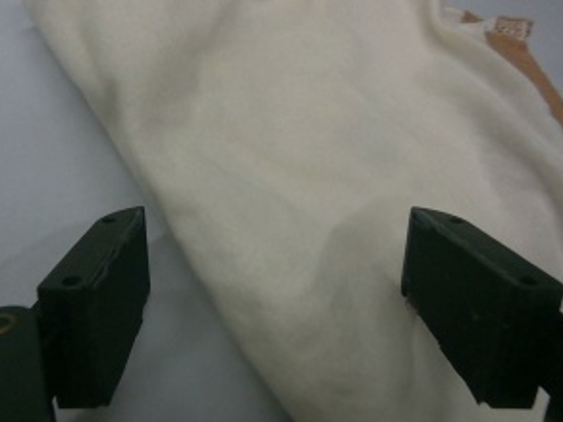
how about the cloth located at (336, 149), is it farther than 90 mm from the camera
yes
What is the direct line distance between the spot at (6, 209) and the cloth located at (336, 149)?
~90 mm
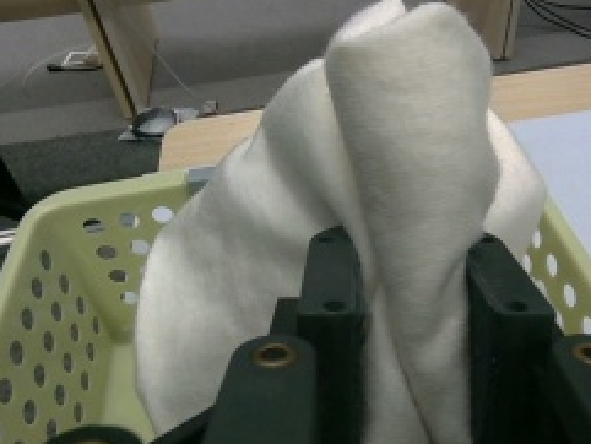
how about the basket located at (60, 295), is it farther than 100 mm from the camera
yes
What is the direct line distance between the basket located at (60, 295) and the cloth located at (415, 160)?
~198 mm
